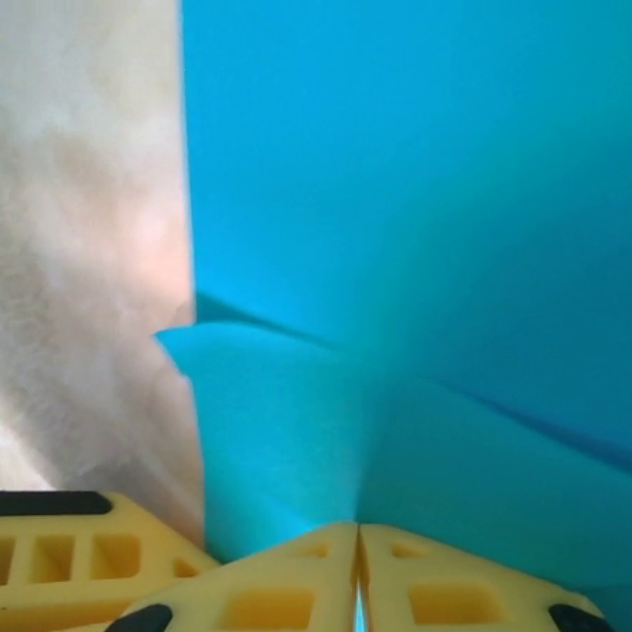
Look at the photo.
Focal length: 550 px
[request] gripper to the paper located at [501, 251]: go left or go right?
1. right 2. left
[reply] 1.
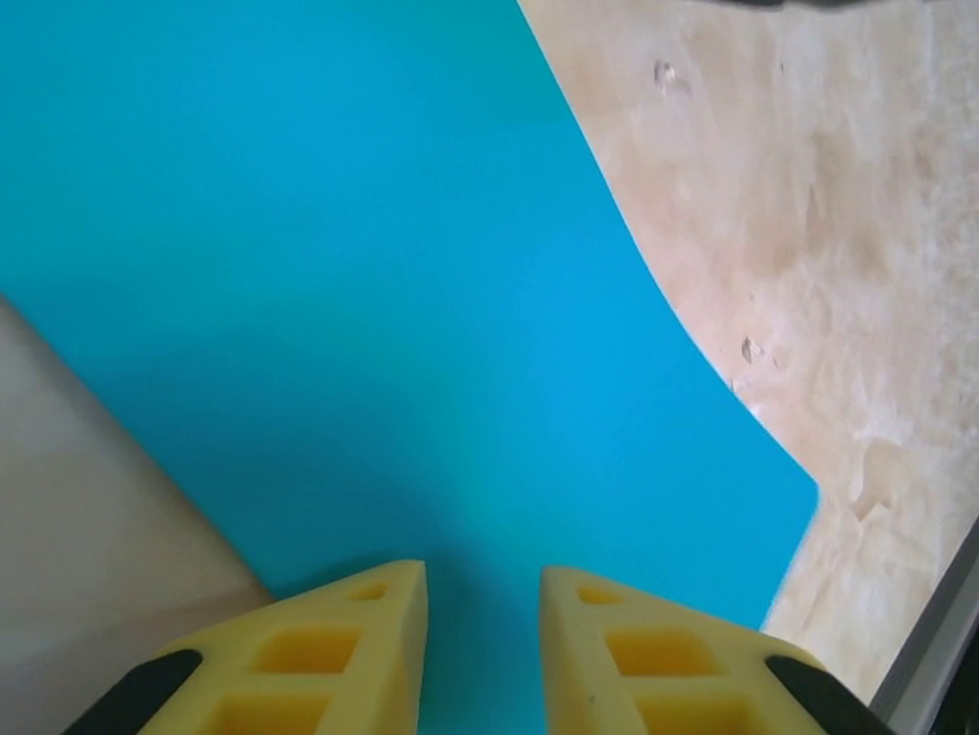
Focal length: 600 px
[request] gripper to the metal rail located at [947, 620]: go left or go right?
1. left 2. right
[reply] 2.
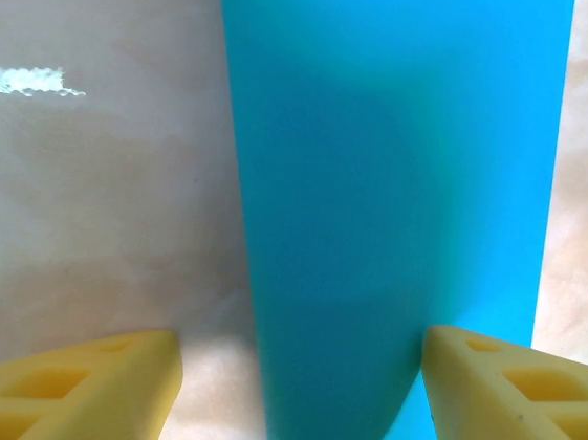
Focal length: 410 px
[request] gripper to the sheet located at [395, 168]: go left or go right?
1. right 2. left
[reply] 1.
